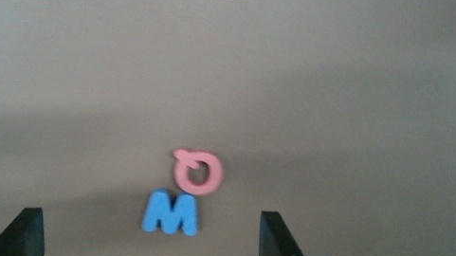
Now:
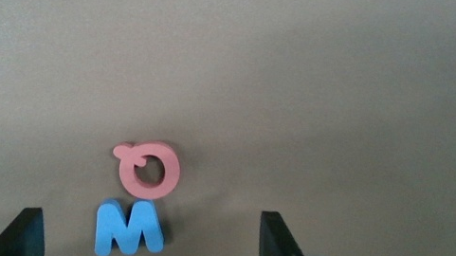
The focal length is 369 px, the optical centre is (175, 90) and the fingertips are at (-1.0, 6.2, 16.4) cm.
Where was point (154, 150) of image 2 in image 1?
[205, 157]
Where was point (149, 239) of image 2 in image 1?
[186, 224]
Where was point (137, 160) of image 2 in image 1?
[191, 163]
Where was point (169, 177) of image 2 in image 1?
[212, 181]
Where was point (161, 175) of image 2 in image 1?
[205, 178]
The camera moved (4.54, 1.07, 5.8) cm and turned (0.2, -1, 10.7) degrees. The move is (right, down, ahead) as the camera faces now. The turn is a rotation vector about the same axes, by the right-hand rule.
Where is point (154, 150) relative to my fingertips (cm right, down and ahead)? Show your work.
Same point in image 1: (205, 157)
Lens distortion: small
Corrected for the turn = (205, 157) rotated by (-0.2, 1, -10.7) degrees = (224, 151)
Shift in x = 224 − 154 = 70 px
Pixels from centre = 224 − 175 = 49 px
Depth = (focal length × move right − pixels from centre × move ahead) / shift = (369 × 4.54 − 49 × 5.8) / 70 = (1675.26 − 284.2) / 70 = 1391.06 / 70 = 19.9 cm
Right of the camera = (x − centre x) × depth / focal length = (154 − 175) × 19.9 / 369 = -1.1 cm
Down from the camera = (y − centre y) × depth / focal length = (150 − 90) × 19.9 / 369 = 3.2 cm
Offset = (right, down, depth) − fingertips = (-1.1, 3.2, 19.9) − (-1.0, 6.2, 16.4) = (-0.1, -3.0, 3.5) cm
Is that point where the fingertips would close? no
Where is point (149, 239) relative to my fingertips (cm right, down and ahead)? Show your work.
Same point in image 1: (186, 224)
Lens distortion: small
Corrected for the turn = (186, 224) rotated by (-0.2, 1, -10.7) degrees = (217, 221)
Shift in x = 217 − 149 = 68 px
Pixels from centre = 217 − 175 = 42 px
Depth = (focal length × move right − pixels from centre × move ahead) / shift = (369 × 4.54 − 42 × 5.8) / 68 = (1675.26 − 243.6) / 68 = 1431.66 / 68 = 21.1 cm
Right of the camera = (x − centre x) × depth / focal length = (149 − 175) × 21.1 / 369 = -1.5 cm
Down from the camera = (y − centre y) × depth / focal length = (239 − 90) × 21.1 / 369 = 8.5 cm
Offset = (right, down, depth) − fingertips = (-1.5, 8.5, 21.1) − (-1.0, 6.2, 16.4) = (-0.5, 2.3, 4.7) cm
Is that point where the fingertips would close? no
